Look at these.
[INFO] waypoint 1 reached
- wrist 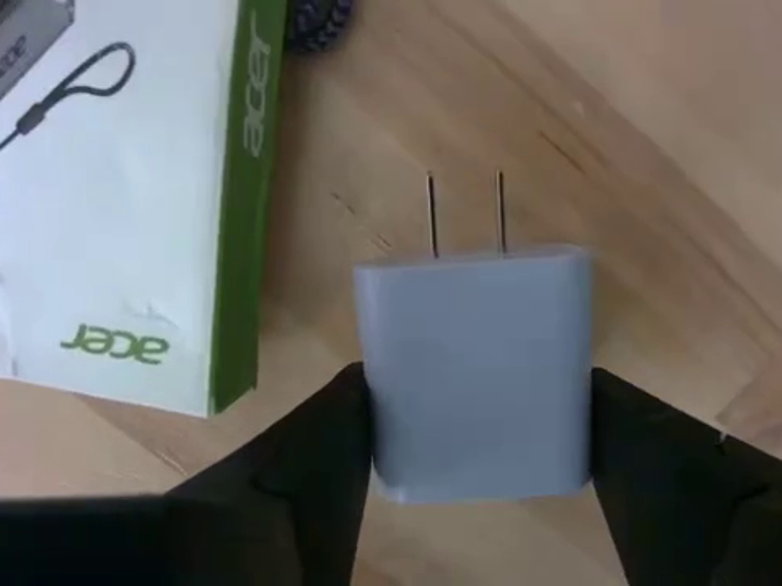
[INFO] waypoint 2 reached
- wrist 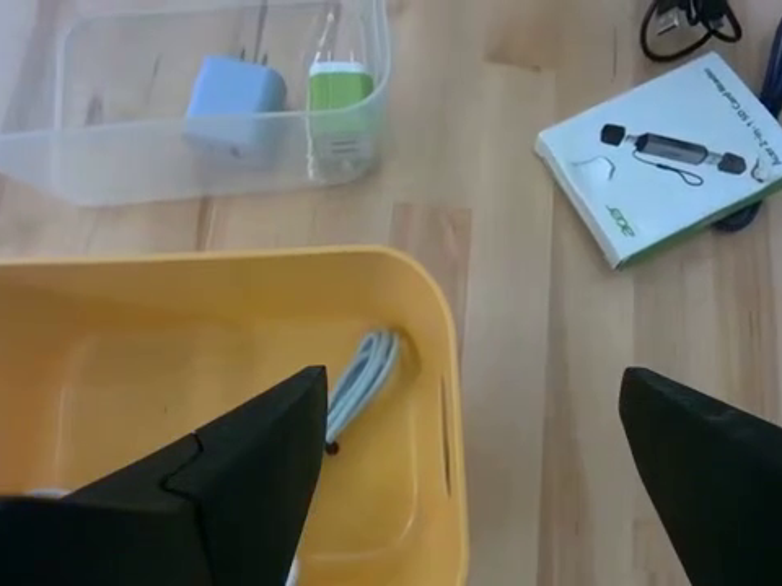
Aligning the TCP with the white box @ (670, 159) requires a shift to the right.
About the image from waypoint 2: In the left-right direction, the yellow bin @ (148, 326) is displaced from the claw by 5.9 in left.
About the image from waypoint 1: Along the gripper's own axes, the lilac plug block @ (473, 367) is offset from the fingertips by 0.1 in left, 0.5 in up and 0.6 in back.
